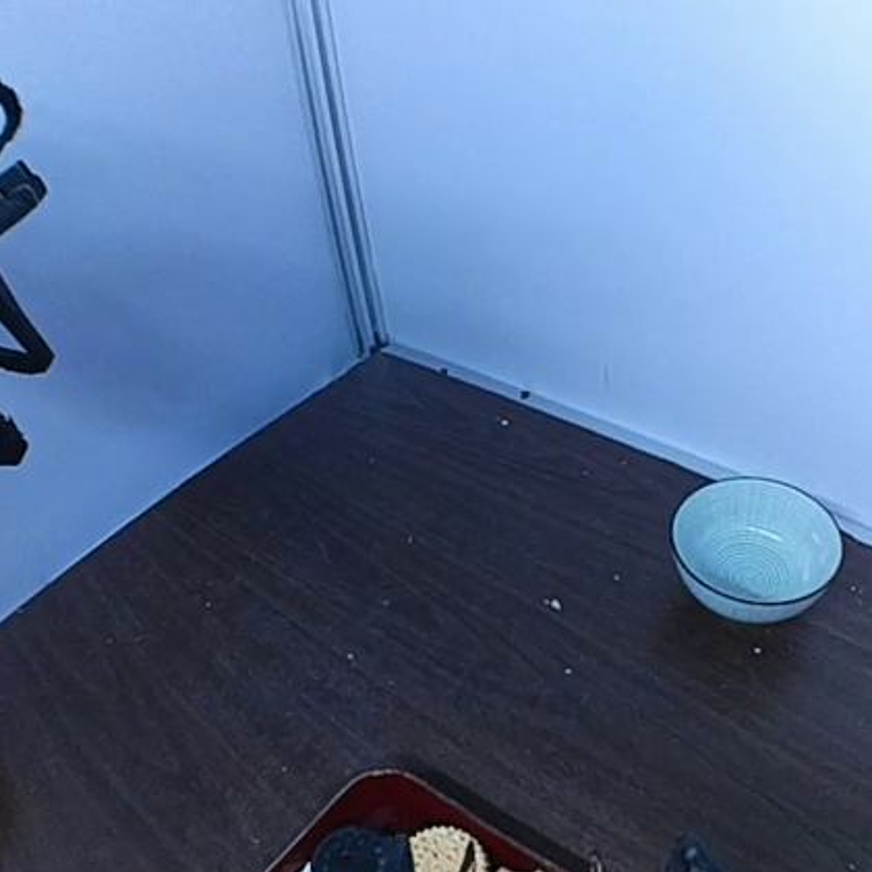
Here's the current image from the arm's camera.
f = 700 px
Toward the red tray at [386, 798], the pale blue-green ribbed bowl at [754, 547] must move in the image in this vertical direction: down.
To align with the gripper, the pale blue-green ribbed bowl at [754, 547] must be shifted in the image frame to the left.
Horizontal direction the red tray at [386, 798] must be moved in the image to align with the gripper: right.
